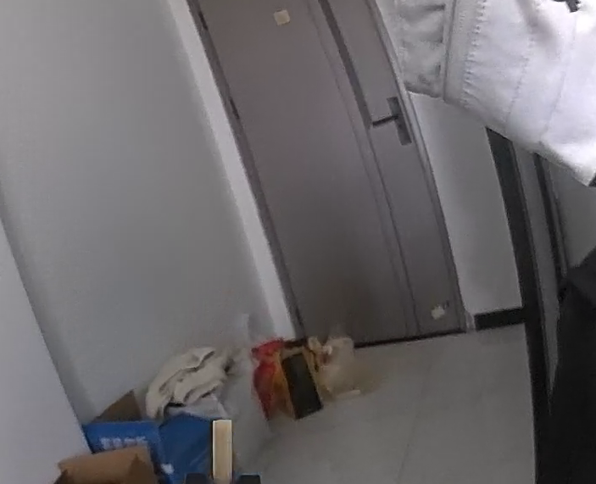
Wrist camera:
Prompt: What's the z-distance of pixel <473, 164> from the camera? Use a full sentence.
Response: The distance from the camera to pixel <473, 164> comes out to 218cm.

Prompt: Need the farther of pixel <476, 381> and pixel <117, 338> from the camera. Use a full sentence.
Response: Of pixel <476, 381> and pixel <117, 338>, the one with the larger depth is pixel <476, 381>.

Prompt: Depth to pixel <526, 449>, please. Use a full sentence.
Response: From the look of it, pixel <526, 449> is 126cm from the camera.

Prompt: How far away from the viewer does pixel <351, 473> sit? Use a full sentence.
Response: In this image, the depth of pixel <351, 473> is roughly 139cm.

Prompt: Give me the depth of pixel <538, 96>. Use a full sentence.
Response: In this image, the depth of pixel <538, 96> is roughly 24cm.

Prompt: How far is pixel <369, 23> from me, looking through this camera? Use a full sentence.
Response: From the viewpoint of this photo, pixel <369, 23> is 220cm away.

Prompt: Measure the straight-line distance from pixel <351, 473> to pixel <526, 449>. Use a full sentence.
Response: The direct distance between pixel <351, 473> and pixel <526, 449> works out to 51cm.

Prompt: Kindly provide the distance between pixel <476, 381> and pixel <369, 23>. Use a full sentence.
Response: Measured point to point, pixel <476, 381> and pixel <369, 23> are 156cm apart.

